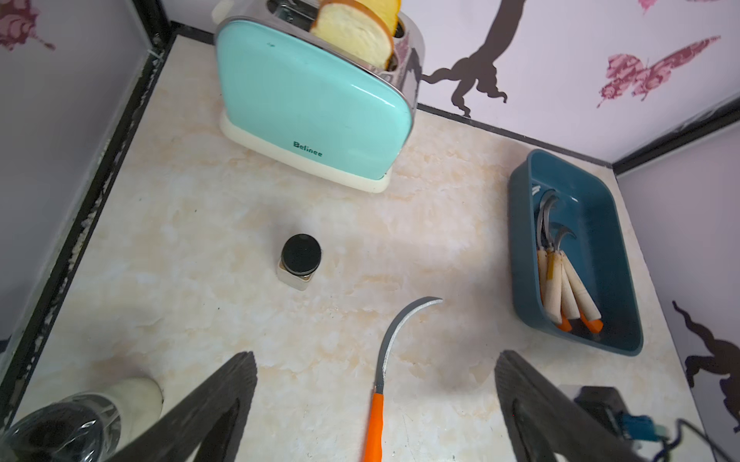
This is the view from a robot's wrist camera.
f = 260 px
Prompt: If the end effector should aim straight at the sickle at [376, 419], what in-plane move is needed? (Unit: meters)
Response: The end effector points straight at the sickle at [376, 419] after shifting 0.005 m to the right and 0.275 m down.

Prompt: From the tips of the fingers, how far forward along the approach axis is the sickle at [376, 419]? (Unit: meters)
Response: The approach-axis offset between the TCP and the sickle at [376, 419] is 0.126 m.

